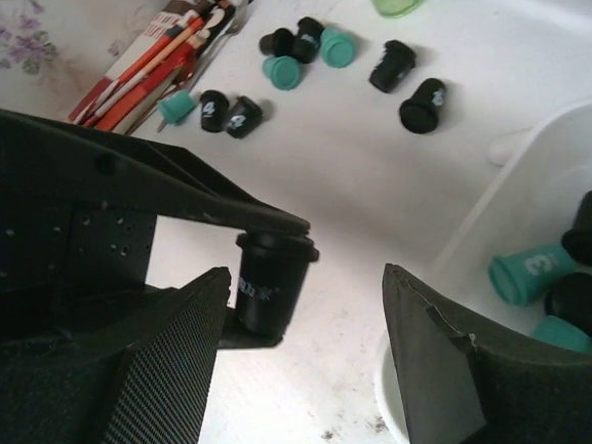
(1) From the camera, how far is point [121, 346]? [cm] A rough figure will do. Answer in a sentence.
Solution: Point [121, 346] lies at roughly 8 centimeters from the camera.
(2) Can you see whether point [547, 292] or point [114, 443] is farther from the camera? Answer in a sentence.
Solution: Between point [547, 292] and point [114, 443], the greater distance from the camera belongs to point [547, 292].
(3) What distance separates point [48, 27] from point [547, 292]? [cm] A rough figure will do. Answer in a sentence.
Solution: In the real scene, point [48, 27] and point [547, 292] are separated by 73 centimeters, point to point.
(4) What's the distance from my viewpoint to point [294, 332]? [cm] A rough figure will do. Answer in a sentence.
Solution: The estimated depth of point [294, 332] from the camera is 34 centimeters.
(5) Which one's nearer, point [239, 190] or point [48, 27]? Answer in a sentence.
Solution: Looking at point [239, 190] and point [48, 27], the camera sits closer to point [239, 190].
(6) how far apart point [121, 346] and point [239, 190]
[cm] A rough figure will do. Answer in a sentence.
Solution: Taking depth into account, point [121, 346] and point [239, 190] are 11 centimeters apart.
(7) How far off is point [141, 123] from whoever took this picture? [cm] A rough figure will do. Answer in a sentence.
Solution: The depth of point [141, 123] is 58 centimeters.
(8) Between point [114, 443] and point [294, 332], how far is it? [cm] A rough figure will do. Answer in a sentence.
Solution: The estimated distance from point [114, 443] to point [294, 332] is 28 centimeters.
